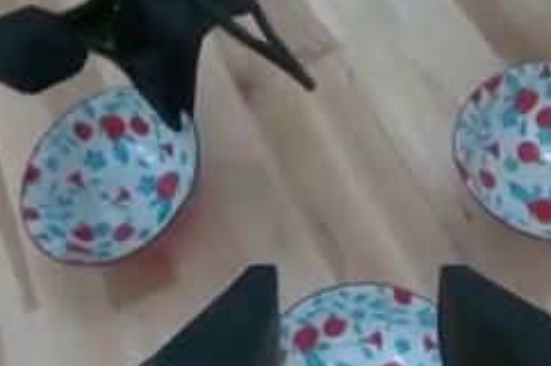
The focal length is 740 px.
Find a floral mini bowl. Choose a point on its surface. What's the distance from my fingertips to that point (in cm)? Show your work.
Where the fingertips would meet: at (359, 288), depth ≈ 10.9 cm
Floral mini bowl: at (110, 173), depth ≈ 48.8 cm
Ahead = object depth - fingertip depth = 48.8 - 10.9 = 37.9 cm
Right of the fingertips ≈ -12.7 cm
Down from the fingertips ≈ -1.1 cm
Total distance = √(ahead² + right² + down²) = √(37.9² + (-12.7)² + (-1.1)²) = 40.0 cm
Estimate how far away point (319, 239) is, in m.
0.47
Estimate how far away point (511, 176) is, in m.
0.46
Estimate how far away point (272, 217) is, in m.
0.48
